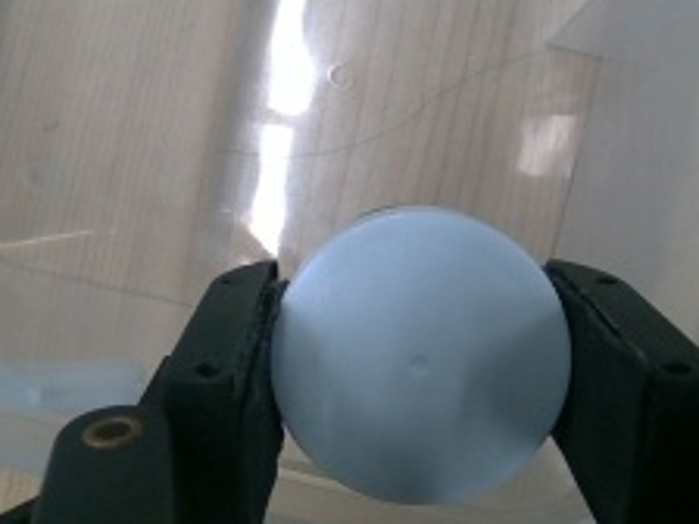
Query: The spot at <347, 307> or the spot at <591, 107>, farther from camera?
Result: The spot at <591, 107>
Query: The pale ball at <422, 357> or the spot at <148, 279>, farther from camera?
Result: The spot at <148, 279>
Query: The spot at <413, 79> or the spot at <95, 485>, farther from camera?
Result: The spot at <413, 79>
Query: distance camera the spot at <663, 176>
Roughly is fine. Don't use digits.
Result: Seven inches
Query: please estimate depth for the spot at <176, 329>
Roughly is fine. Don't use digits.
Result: Eight inches
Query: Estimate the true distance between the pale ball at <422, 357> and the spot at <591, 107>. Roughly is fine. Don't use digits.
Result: Five inches
